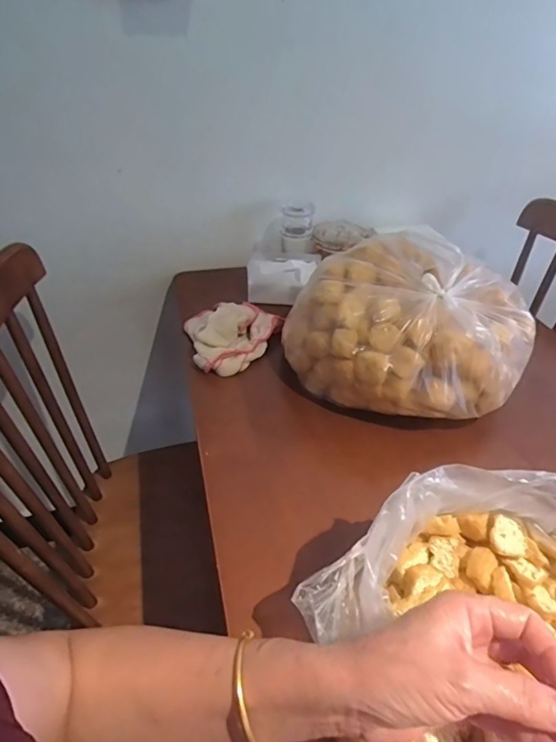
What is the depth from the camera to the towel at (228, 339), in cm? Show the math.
Edge pixels: (183, 325), (282, 325)
True span across the line of sight ≈ 14.4 cm
Span in pixels = 282 - 183 = 99 px
Focal length ≈ 470 px
Depth = focal length · true span / span in pixels = 470 · 14.4 / 99 = 68.4 cm
